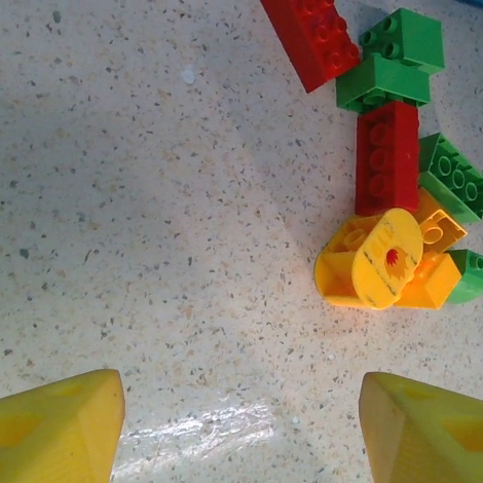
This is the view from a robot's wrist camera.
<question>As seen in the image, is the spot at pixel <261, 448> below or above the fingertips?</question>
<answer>The spot at pixel <261, 448> appears below the fingertips in the image.</answer>
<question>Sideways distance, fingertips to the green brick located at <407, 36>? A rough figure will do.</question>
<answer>Probably 10 centimeters to the right.</answer>
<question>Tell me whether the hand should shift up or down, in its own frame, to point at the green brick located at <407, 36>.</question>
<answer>Move the gripper up.</answer>
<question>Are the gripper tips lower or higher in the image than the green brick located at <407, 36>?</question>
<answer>In the image, the gripper tips appear lower than the green brick located at <407, 36>.</answer>
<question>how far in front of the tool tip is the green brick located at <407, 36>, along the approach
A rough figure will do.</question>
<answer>Estimated 21 centimeters.</answer>
